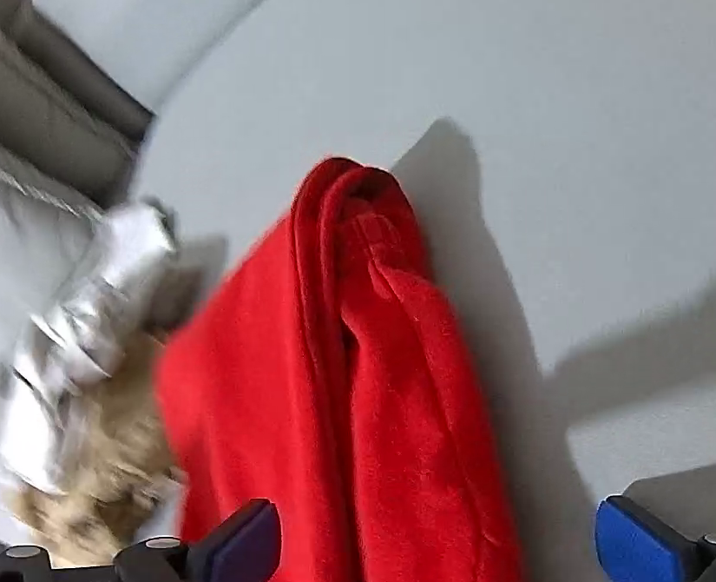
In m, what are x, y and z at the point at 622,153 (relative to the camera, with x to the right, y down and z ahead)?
(0.083, -0.046, 0.191)

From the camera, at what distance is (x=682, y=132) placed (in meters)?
0.17

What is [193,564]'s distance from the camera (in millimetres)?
92

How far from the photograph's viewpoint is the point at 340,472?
0.18 m

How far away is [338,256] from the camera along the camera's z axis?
8.49 inches

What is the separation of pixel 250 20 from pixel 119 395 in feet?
1.25

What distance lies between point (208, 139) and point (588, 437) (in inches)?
18.43

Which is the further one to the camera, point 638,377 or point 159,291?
point 159,291

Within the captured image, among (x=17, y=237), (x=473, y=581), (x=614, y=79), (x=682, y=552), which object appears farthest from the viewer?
(x=17, y=237)

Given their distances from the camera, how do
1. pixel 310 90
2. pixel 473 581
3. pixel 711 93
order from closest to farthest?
pixel 473 581 → pixel 711 93 → pixel 310 90

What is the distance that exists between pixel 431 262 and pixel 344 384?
7.6 centimetres

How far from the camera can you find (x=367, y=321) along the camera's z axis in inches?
7.61

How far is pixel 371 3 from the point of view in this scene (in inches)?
14.80

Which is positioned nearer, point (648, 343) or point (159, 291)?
point (648, 343)

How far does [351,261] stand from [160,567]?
141 millimetres

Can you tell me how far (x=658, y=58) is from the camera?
18.9cm

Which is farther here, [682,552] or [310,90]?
[310,90]

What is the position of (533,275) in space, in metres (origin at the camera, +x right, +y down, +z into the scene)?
(0.057, -0.005, 0.207)

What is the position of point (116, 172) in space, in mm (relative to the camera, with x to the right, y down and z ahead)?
(-357, -177, 893)

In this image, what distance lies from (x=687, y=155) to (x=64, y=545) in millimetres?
477

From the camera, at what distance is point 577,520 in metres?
0.16

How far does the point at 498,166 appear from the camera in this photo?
0.779ft

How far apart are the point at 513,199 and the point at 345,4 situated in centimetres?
25.3
